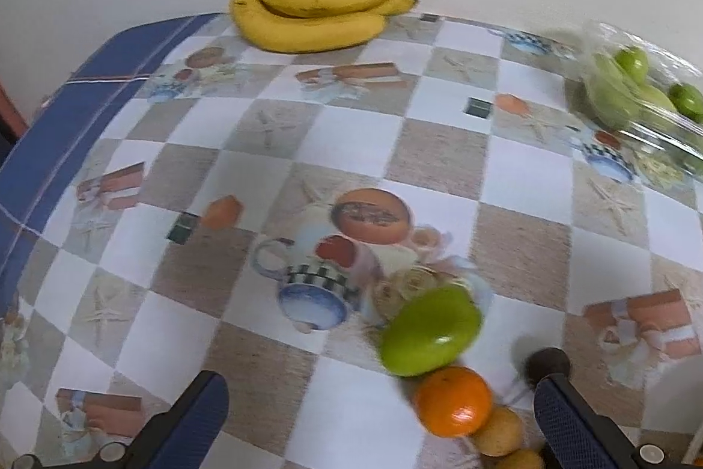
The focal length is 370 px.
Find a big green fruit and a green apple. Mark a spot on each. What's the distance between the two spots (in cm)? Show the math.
Big green fruit: at (433, 329), depth ~ 16.9 cm
Green apple: at (634, 60), depth ~ 25.3 cm
Offset across the image ~ 31.8 cm
Depth offset = 25.3 - 16.9 = 8.4 cm
Distance = sqrt(offset across the image**2 + depth offset**2) = sqrt(31.8**2 + 8.4**2) = 32.9 cm
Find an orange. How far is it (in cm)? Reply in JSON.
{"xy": [453, 399], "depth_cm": 15.6}
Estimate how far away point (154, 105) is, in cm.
30.7
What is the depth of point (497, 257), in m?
0.218
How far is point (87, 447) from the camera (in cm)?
17.0
